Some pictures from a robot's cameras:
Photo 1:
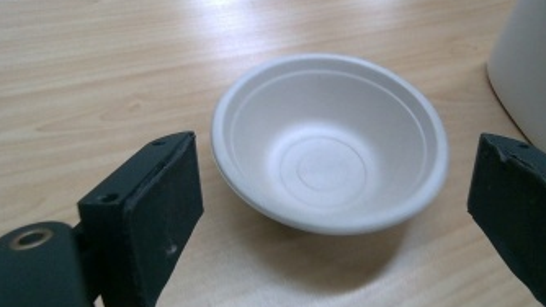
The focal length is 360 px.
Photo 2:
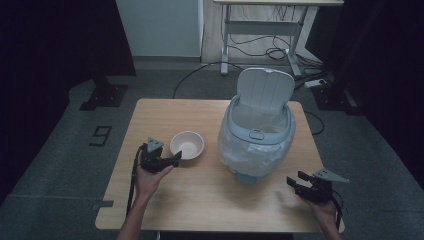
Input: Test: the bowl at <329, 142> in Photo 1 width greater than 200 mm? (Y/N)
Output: N
